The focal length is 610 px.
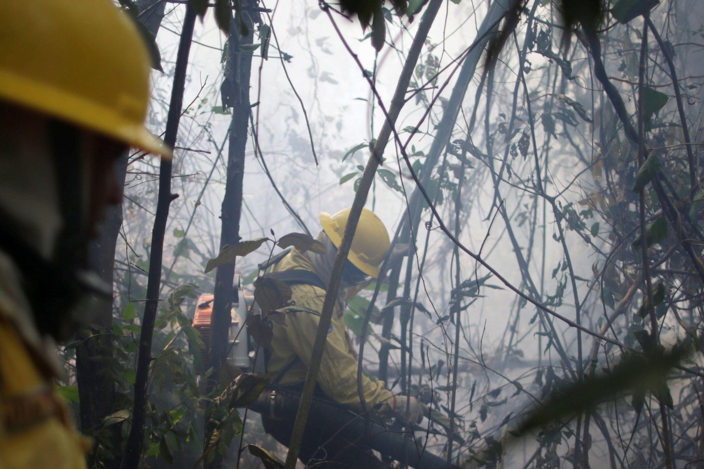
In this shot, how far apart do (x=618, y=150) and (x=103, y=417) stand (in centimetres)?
364

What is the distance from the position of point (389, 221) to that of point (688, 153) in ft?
42.4

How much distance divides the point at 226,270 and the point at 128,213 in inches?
117

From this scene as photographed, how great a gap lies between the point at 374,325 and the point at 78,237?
491cm

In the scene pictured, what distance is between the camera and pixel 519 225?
4.40 m

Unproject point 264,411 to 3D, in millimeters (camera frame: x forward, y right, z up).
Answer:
(3285, -479, -972)

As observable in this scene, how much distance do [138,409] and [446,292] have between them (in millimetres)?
7702

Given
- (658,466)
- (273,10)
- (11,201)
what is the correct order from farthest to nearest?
(658,466) → (273,10) → (11,201)

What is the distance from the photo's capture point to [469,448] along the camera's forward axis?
373 centimetres

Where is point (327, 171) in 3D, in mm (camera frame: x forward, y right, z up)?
(15311, -593, 1502)

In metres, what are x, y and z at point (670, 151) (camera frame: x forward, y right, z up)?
(4.08, 2.07, 0.53)

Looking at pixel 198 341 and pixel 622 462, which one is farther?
pixel 198 341

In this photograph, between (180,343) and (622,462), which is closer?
(622,462)

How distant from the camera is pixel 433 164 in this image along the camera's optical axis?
426cm

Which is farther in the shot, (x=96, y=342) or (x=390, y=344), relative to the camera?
(x=390, y=344)

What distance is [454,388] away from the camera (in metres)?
3.43

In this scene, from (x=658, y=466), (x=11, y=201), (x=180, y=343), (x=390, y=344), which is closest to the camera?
(x=11, y=201)

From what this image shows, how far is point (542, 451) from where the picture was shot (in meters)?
3.96

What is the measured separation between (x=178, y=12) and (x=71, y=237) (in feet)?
19.6

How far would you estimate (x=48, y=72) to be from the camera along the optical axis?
0.89 metres

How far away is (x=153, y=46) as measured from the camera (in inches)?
82.9

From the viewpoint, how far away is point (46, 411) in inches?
31.2

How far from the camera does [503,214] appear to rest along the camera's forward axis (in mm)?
3313
